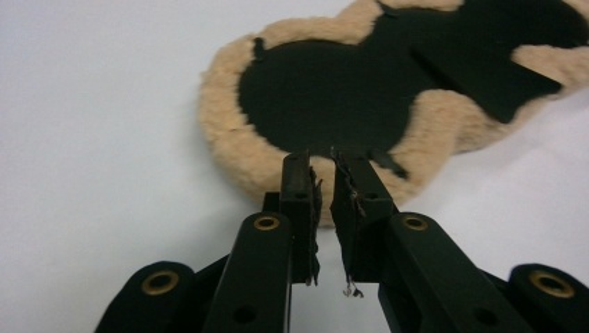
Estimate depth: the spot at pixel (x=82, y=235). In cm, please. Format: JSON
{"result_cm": 13}
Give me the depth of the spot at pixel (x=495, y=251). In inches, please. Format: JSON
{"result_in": 6}
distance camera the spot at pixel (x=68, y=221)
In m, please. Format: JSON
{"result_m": 0.14}
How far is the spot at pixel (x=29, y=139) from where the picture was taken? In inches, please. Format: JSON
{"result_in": 6}
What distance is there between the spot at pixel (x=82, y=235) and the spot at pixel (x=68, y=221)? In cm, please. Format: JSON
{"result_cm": 1}
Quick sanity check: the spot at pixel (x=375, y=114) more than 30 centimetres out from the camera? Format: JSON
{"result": false}
